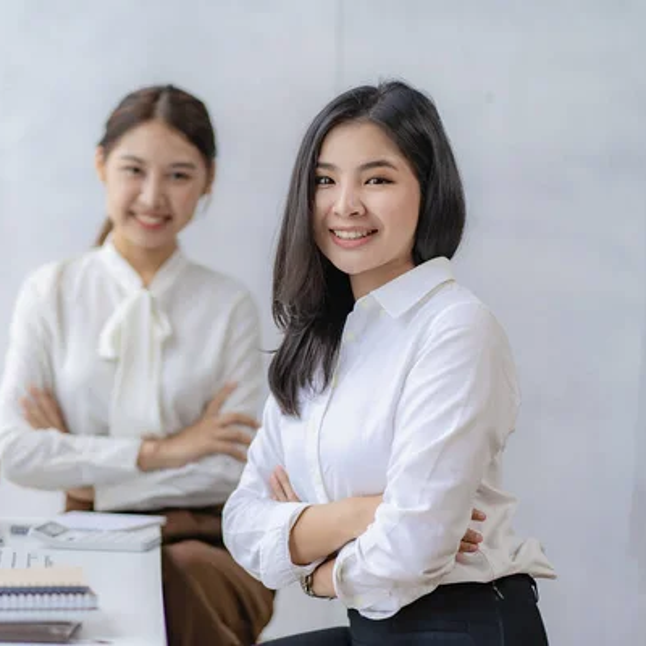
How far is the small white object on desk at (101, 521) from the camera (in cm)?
227.2
